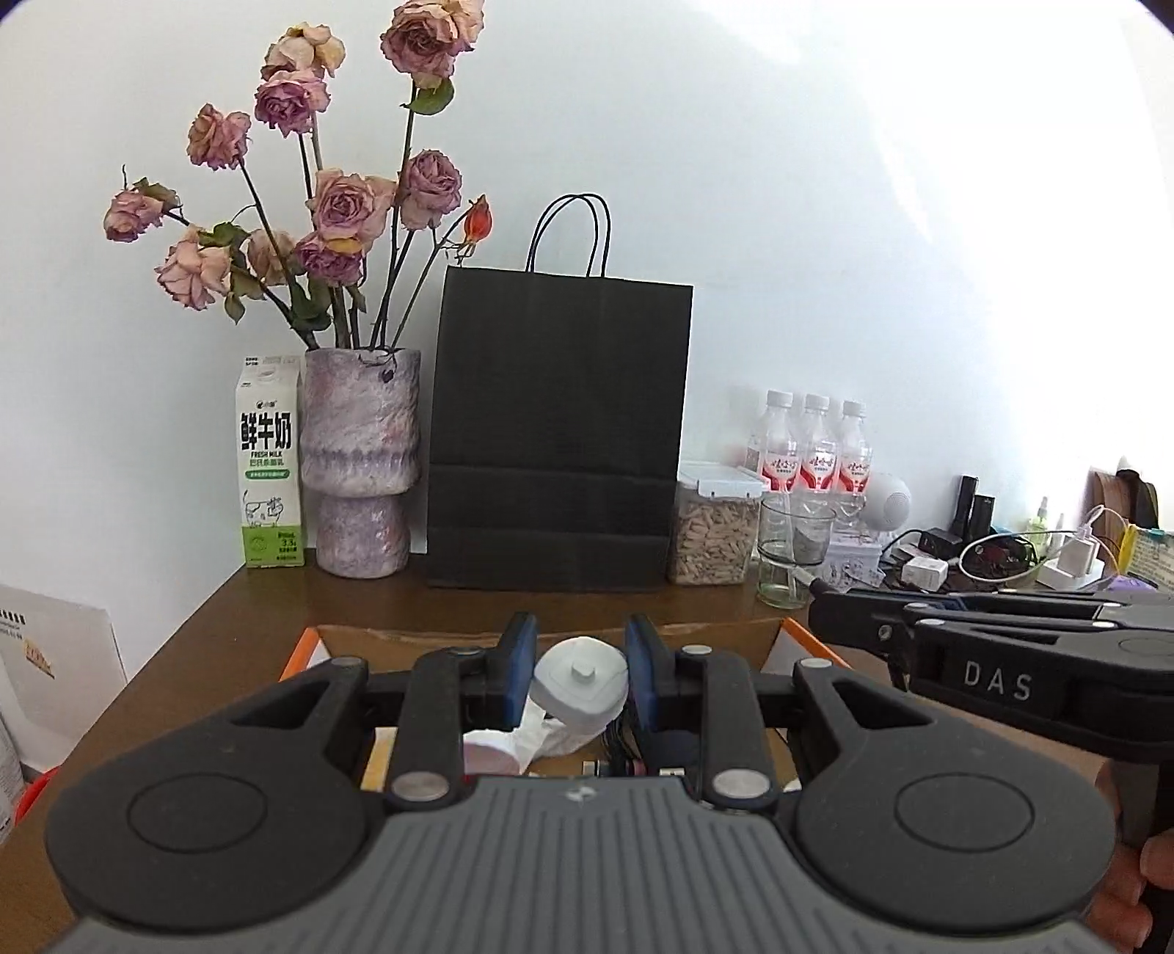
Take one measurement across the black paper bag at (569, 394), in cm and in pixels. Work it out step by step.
True size ≈ 24.6 cm
Edges: (434, 385), (682, 402)
Size in the image = √((682 − 434)² + (402 − 385)²) = 249 px
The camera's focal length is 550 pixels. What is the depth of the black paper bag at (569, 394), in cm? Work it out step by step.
Distance = focal length × true size / size in the image = 550 × 24.6 / 249 = 54.3 cm
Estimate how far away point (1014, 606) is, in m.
0.143
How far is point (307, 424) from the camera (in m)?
0.505
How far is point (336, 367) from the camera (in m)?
0.478
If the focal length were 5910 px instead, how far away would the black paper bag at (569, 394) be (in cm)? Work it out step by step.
Distance = focal length × true size / size in the image = 5910 × 24.6 / 249 = 583.9 cm
